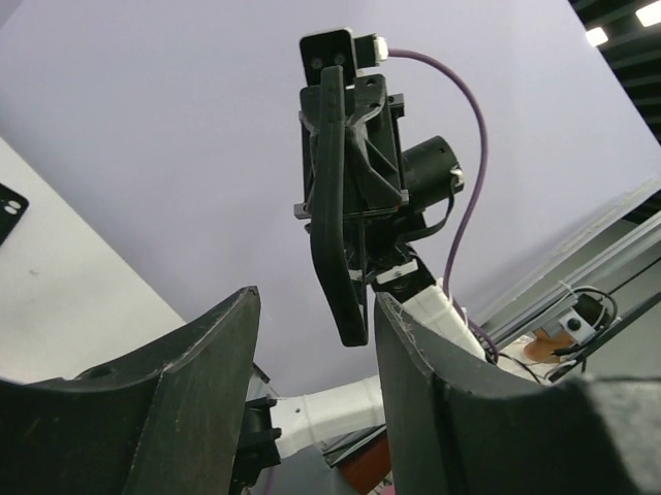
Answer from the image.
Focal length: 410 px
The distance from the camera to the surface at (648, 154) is 790 mm.
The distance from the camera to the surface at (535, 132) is 774 mm.
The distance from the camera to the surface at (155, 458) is 67 mm.
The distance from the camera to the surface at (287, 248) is 817 mm.
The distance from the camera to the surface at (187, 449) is 79 mm.
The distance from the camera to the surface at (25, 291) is 548 mm.
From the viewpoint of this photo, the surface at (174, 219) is 799 mm away.
